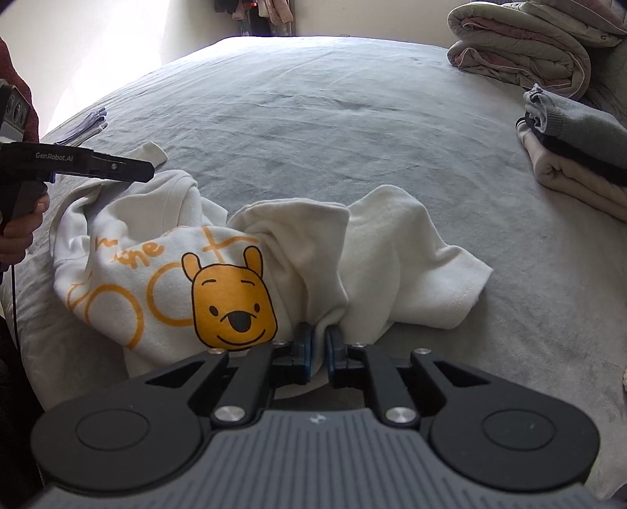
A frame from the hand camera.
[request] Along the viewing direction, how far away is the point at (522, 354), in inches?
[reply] The distance from the camera to the point at (522, 354) is 6.4 inches.
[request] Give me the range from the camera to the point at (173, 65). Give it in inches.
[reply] The range from the camera to the point at (173, 65) is 45.6 inches.
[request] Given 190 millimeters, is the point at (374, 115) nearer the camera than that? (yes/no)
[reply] no
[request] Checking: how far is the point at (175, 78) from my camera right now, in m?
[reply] The camera sees the point at (175, 78) at a depth of 0.849 meters.
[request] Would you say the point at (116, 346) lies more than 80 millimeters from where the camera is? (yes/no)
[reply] yes
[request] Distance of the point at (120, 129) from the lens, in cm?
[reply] The camera sees the point at (120, 129) at a depth of 53.6 centimeters.
